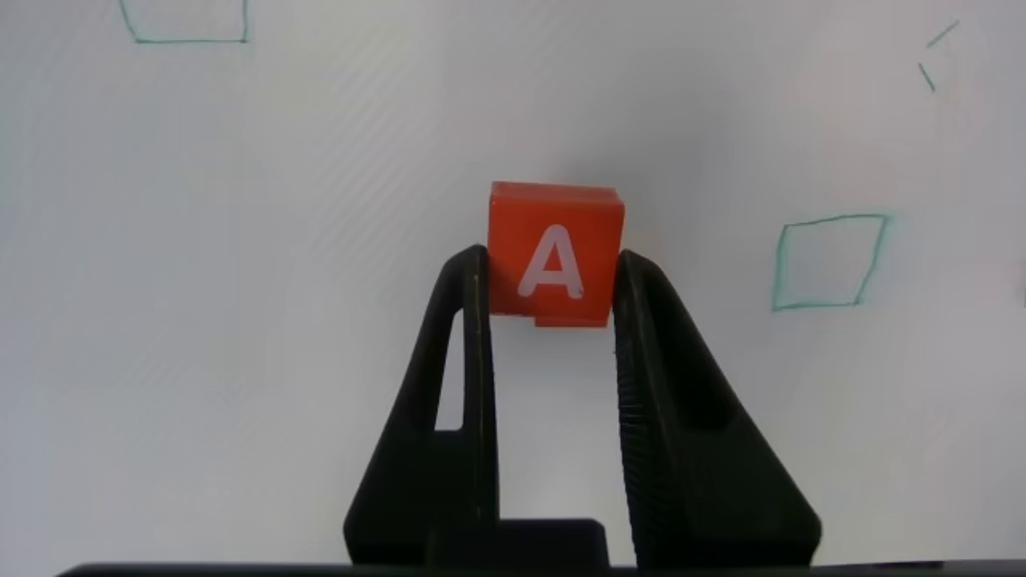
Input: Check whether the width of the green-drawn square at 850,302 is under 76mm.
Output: yes
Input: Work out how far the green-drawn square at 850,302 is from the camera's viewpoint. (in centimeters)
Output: 22.5cm
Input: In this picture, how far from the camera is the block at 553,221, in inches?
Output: 4.5in
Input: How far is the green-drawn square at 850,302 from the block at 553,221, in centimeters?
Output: 18.0cm
